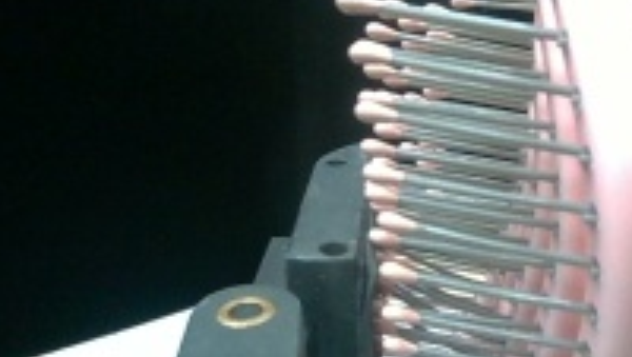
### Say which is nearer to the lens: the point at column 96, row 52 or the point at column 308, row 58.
the point at column 96, row 52

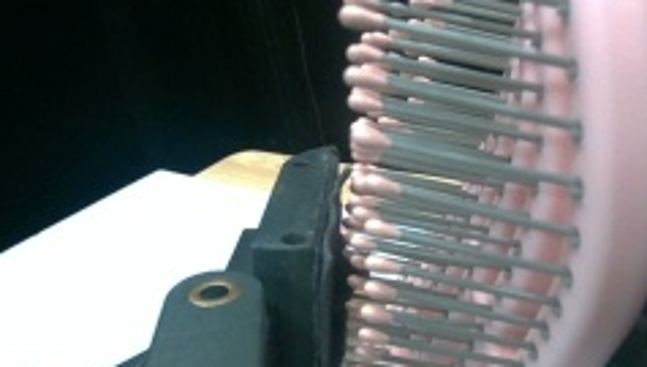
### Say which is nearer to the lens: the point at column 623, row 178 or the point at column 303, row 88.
the point at column 623, row 178

